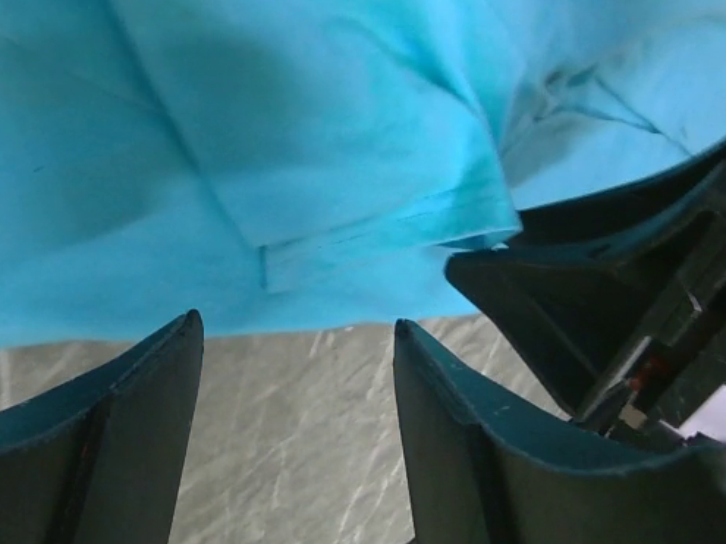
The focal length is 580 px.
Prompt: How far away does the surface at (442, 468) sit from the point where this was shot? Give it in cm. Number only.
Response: 9.6

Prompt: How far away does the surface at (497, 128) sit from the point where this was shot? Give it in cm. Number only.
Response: 23.5

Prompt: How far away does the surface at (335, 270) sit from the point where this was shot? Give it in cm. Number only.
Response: 23.2

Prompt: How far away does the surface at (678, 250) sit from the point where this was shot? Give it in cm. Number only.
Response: 17.3

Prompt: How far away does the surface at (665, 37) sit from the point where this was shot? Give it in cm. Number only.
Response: 32.1

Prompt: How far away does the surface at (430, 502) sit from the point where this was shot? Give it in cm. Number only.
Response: 10.6

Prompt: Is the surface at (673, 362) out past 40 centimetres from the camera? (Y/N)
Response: N

